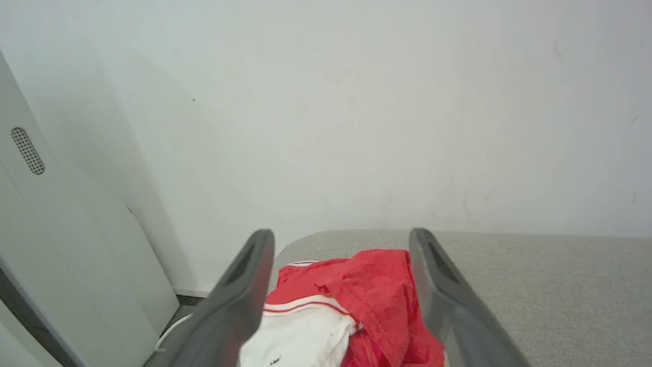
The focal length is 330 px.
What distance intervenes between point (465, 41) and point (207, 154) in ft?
1.863

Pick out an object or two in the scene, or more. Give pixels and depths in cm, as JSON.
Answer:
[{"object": "white appliance", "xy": [78, 260], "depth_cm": 69.7}]

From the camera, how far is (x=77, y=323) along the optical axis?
0.694m

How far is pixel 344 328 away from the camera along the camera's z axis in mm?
281

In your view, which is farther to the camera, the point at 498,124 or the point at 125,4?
the point at 125,4

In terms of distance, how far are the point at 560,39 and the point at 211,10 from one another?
0.574 m

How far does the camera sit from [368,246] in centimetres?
48.9

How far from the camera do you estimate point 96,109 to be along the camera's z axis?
0.824 m

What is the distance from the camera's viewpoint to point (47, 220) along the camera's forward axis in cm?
64.2

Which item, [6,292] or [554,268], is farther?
[6,292]

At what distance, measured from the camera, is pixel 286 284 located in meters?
0.407

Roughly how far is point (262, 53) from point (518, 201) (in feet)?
1.752

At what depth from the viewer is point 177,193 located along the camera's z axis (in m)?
0.863

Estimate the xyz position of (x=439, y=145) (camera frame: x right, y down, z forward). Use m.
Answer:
(0.200, -0.067, 0.582)

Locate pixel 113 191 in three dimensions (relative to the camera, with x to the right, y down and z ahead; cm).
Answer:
(-57.1, 2.3, 94.1)

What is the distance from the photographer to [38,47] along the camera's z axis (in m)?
0.799

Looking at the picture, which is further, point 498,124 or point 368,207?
point 368,207

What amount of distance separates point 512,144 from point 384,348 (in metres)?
0.434
